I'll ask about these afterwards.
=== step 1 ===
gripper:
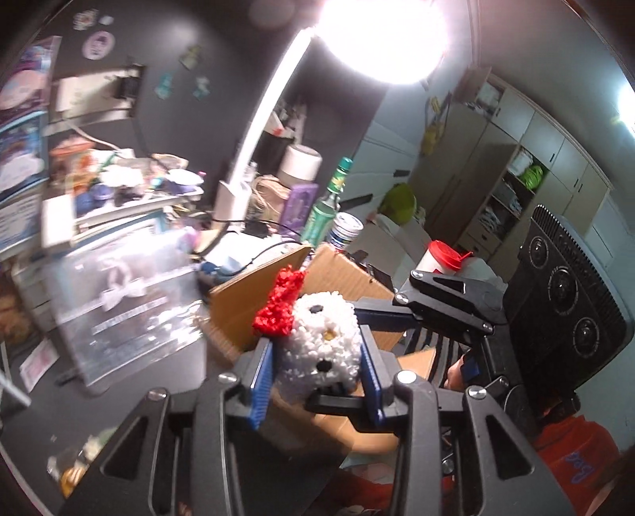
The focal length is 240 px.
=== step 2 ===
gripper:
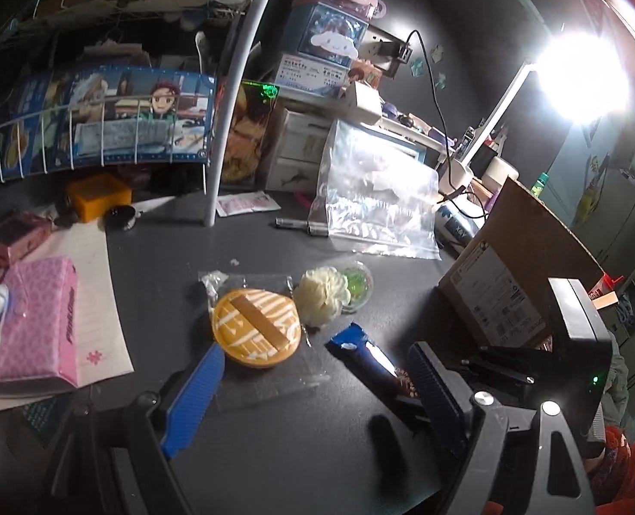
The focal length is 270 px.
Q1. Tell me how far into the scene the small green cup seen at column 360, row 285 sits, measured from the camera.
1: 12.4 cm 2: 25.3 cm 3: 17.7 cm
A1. 2

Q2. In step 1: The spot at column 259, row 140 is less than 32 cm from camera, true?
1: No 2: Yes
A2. 1

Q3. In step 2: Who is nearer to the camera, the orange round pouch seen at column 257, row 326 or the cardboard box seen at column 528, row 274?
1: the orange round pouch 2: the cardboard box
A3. 1

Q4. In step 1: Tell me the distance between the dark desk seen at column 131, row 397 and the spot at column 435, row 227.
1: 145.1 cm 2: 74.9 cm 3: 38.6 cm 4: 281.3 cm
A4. 4

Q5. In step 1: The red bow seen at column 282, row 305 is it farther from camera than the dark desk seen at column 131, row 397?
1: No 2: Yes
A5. 1

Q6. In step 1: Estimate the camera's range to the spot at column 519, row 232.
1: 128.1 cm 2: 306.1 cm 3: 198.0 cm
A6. 3

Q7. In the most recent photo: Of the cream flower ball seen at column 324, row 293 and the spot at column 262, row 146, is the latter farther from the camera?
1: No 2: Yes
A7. 2

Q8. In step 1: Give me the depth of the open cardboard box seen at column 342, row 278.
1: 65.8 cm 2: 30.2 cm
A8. 2

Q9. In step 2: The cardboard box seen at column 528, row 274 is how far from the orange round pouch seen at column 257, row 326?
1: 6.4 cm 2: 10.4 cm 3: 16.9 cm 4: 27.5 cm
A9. 4

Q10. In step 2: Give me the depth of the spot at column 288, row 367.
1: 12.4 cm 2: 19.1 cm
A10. 2

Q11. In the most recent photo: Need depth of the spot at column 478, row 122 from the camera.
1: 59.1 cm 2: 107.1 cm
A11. 1

